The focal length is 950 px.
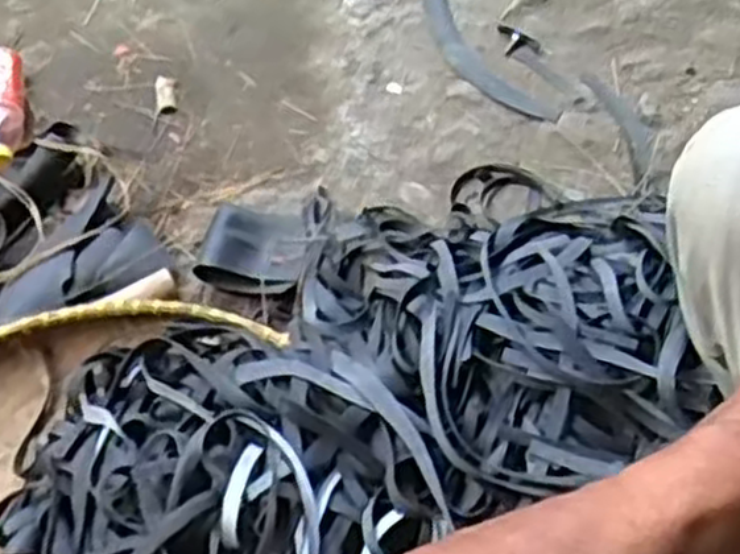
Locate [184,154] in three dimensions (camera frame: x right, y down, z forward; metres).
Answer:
(-0.223, -0.149, 1.154)

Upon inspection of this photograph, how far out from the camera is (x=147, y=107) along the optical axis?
118.5 cm

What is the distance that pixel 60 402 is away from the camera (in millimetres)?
900

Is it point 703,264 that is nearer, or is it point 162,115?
point 703,264

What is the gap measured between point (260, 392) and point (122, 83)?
55.0 centimetres

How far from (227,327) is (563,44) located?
536 millimetres

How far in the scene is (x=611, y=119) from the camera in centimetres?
106.4

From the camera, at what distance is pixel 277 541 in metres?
0.795

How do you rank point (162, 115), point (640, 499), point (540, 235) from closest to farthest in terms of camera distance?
point (640, 499), point (540, 235), point (162, 115)

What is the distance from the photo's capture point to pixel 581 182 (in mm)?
1034

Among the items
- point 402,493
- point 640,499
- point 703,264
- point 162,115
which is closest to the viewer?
point 640,499

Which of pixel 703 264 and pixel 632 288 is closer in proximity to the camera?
pixel 703 264

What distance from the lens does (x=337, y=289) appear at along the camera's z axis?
1.002 meters

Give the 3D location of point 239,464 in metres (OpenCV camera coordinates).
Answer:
(-0.104, 0.149, 0.801)

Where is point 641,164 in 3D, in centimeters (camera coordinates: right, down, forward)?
(30.1, -12.5, 103.0)

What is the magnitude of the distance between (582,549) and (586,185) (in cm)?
77.1

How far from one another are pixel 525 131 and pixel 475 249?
8.89 inches

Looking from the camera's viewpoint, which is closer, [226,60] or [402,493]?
[402,493]

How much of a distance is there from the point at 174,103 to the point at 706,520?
982 mm

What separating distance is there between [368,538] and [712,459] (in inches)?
19.91

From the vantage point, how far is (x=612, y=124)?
1.060 m

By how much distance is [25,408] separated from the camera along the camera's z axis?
3.037ft

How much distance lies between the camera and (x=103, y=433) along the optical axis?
853 mm
